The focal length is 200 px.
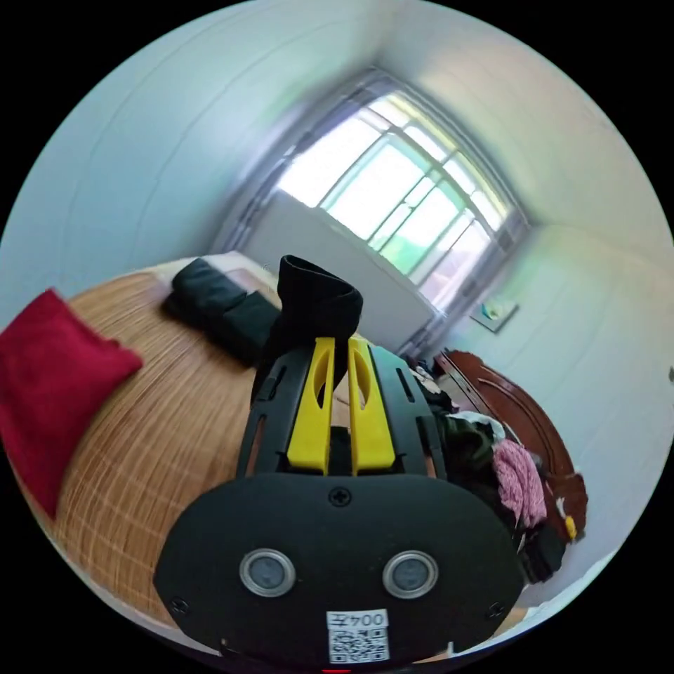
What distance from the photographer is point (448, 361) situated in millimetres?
2650

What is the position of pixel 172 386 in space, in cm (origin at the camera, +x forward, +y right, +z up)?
(43.5, -48.9, -12.1)

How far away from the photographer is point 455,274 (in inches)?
113.95

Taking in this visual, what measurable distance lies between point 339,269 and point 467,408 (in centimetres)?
250.6

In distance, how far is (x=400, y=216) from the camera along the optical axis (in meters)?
2.50

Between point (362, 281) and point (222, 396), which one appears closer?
point (222, 396)

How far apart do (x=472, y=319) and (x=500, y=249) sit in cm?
137.6

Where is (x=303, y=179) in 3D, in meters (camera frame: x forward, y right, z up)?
(2.223, -0.558, 2.361)

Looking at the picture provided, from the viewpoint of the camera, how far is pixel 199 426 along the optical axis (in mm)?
421

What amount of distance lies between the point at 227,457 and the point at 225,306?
0.56 meters

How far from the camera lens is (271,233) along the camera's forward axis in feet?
8.40

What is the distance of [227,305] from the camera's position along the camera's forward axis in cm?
72.5

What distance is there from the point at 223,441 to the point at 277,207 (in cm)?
304.0

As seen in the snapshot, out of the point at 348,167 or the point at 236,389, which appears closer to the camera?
the point at 236,389

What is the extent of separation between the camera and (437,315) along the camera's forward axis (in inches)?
123.61

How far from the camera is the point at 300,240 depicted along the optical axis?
8.589 feet

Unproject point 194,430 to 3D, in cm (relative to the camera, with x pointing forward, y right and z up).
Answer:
(40.2, -38.6, -22.6)

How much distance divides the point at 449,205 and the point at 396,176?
3.089 ft

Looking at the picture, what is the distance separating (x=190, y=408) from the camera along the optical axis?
0.44m

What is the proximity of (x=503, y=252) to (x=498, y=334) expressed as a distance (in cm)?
155.4
